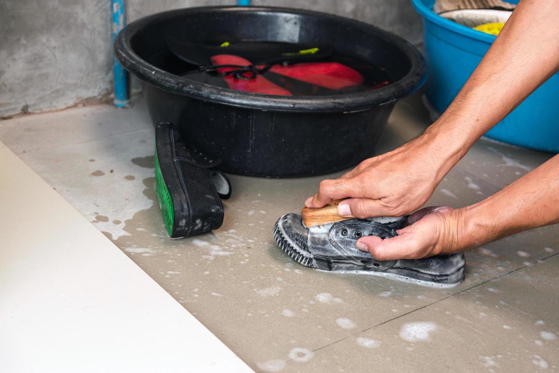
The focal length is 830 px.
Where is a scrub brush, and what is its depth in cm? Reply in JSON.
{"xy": [332, 217], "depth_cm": 117.9}
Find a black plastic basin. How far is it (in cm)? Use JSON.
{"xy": [271, 116], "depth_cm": 130.1}
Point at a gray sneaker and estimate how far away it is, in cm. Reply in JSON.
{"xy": [354, 260], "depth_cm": 117.9}
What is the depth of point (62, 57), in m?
1.55
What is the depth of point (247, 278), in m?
1.17
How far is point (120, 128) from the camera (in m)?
1.55
